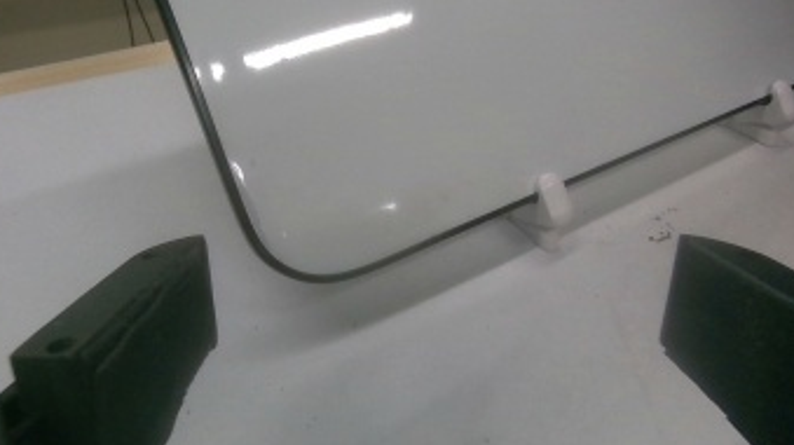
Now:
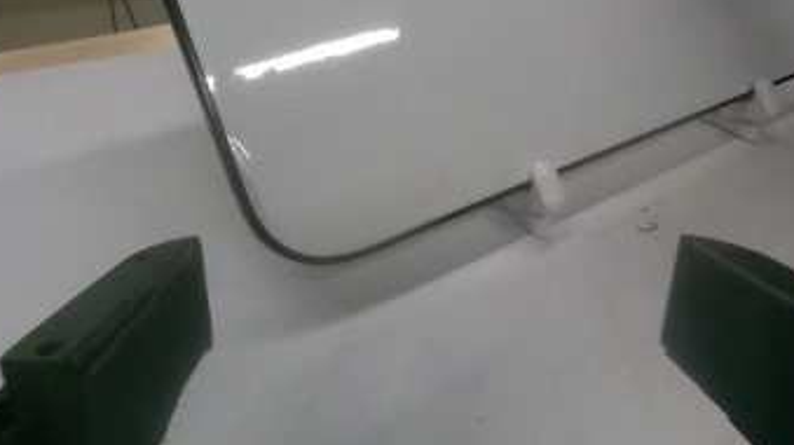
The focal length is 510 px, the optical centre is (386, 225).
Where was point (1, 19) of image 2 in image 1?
[23, 35]
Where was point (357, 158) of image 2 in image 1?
[357, 173]
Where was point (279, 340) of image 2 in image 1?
[282, 358]
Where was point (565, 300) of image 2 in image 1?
[574, 315]
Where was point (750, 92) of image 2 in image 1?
[768, 96]
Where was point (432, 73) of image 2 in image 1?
[433, 86]
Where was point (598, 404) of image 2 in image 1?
[607, 424]
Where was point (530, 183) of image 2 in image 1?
[536, 196]
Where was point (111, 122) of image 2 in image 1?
[120, 138]
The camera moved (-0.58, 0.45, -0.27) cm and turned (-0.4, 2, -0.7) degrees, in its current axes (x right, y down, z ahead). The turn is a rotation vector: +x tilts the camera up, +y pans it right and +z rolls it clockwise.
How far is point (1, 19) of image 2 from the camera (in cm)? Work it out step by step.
In image 1: (23, 35)
Lens distortion: small
Corrected for the turn = (23, 35) rotated by (0.4, -2, 0.7) degrees = (-3, 21)
Shift in x = -3 − 1 = -4 px, too small to triangulate
Estimated depth ≈ 105.6 cm
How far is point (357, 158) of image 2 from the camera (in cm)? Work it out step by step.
In image 1: (357, 173)
Lens distortion: small
Corrected for the turn = (357, 173) rotated by (0.4, -2, 0.7) degrees = (340, 169)
Shift in x = 340 − 357 = -17 px
Pixels from centre = 340 − 386 = -46 px
Depth = (focal length × move right − pixels from centre × move ahead) / shift = (510 × (-0.58) − (-46) × (-0.27)) / (-17) = (-295.8 − 12.42) / (-17) = -308.22 / (-17) = 18.1 cm
